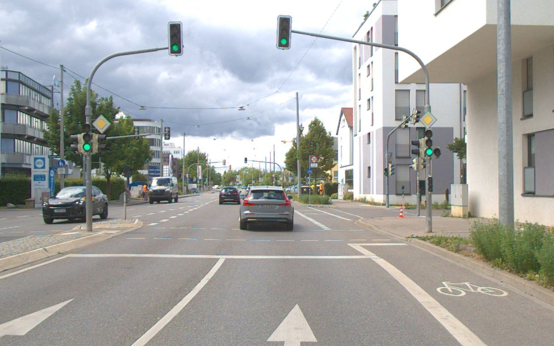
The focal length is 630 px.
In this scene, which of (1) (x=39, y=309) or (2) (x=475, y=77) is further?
(2) (x=475, y=77)

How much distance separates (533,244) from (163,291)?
602 centimetres

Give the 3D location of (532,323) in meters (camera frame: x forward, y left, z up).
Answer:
(7.13, -2.95, -1.66)

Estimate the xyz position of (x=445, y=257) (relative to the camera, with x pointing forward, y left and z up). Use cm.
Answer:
(1374, -372, -178)

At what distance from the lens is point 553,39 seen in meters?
21.6

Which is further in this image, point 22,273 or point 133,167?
point 133,167

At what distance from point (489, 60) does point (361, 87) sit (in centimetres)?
3396

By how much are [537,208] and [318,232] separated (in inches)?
341

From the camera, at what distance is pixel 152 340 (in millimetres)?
6344

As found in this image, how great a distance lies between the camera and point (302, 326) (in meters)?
7.00

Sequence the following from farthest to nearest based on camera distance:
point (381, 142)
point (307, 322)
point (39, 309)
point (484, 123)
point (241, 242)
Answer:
point (381, 142) → point (484, 123) → point (241, 242) → point (39, 309) → point (307, 322)

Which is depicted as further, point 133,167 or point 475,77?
point 133,167

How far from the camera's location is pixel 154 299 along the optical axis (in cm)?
861

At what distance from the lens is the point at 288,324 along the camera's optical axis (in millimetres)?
7026

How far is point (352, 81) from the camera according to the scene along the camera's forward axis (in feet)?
207

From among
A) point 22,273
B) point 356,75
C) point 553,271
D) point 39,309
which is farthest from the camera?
point 356,75

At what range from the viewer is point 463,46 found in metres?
22.6

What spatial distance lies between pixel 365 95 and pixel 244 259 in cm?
4532

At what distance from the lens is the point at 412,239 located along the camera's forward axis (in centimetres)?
1718

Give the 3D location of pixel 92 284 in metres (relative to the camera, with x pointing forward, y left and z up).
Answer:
(9.85, 2.85, -1.65)

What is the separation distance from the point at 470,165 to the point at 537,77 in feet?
24.7

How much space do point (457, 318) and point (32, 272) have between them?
7577 millimetres

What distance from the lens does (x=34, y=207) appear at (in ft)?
152
